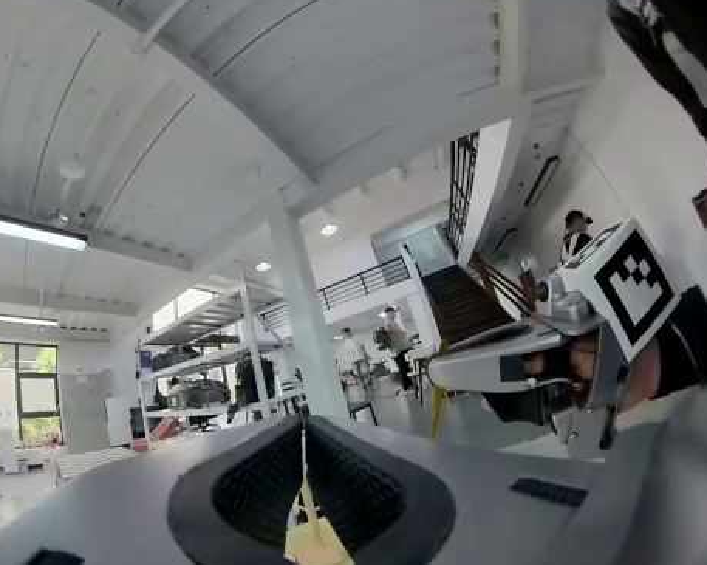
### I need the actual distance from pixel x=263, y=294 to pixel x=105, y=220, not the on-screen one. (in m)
1.81 metres

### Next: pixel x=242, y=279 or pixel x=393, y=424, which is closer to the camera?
pixel x=242, y=279

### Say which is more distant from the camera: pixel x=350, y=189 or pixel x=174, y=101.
pixel x=350, y=189

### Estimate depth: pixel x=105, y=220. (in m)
1.46 metres

